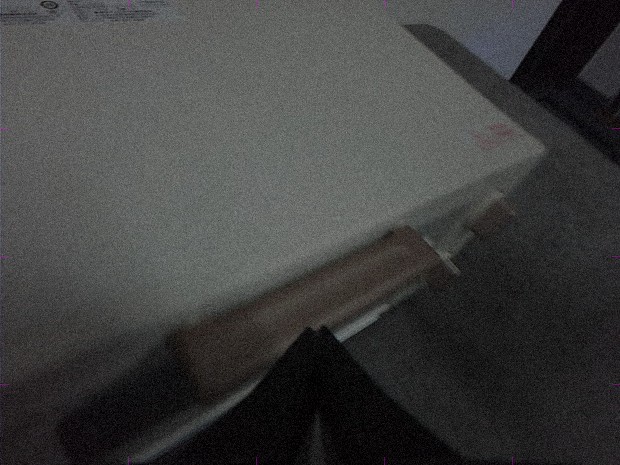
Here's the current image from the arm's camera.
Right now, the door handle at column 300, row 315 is 56 mm from the gripper tips.
